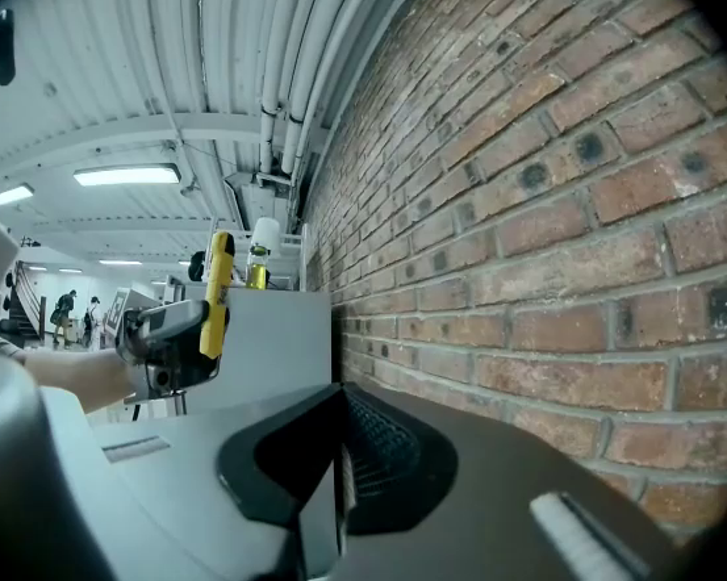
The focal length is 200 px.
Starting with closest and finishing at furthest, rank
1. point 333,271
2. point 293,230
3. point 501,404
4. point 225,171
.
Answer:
point 501,404 → point 333,271 → point 225,171 → point 293,230

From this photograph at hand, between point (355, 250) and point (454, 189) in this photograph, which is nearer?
point (454, 189)

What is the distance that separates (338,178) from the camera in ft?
2.979

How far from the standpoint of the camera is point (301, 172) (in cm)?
148.3

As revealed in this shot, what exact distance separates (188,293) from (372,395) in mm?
661

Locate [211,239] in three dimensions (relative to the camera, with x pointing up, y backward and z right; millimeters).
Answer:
(300, -959, -889)

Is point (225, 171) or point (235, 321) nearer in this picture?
point (235, 321)

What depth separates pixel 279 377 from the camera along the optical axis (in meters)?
0.575

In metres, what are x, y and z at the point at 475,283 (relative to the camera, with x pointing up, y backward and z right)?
(0.011, -0.276, 0.165)

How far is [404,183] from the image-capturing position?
432 millimetres

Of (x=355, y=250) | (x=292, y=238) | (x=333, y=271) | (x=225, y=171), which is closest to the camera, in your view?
(x=355, y=250)

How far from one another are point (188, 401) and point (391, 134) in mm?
990

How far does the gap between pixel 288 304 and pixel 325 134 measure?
147.6cm

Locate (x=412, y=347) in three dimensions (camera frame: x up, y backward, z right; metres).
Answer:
(-0.118, -0.400, 0.101)

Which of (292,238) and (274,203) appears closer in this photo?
(292,238)

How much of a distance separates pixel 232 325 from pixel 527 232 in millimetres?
708

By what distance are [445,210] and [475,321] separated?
195mm

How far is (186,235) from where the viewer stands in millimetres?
2530

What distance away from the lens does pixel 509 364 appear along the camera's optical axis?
0.718ft

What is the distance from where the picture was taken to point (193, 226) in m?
2.414

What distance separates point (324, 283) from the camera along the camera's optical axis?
1065 millimetres

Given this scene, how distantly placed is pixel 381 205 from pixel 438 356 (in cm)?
41.2

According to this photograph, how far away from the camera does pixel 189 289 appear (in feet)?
1.584
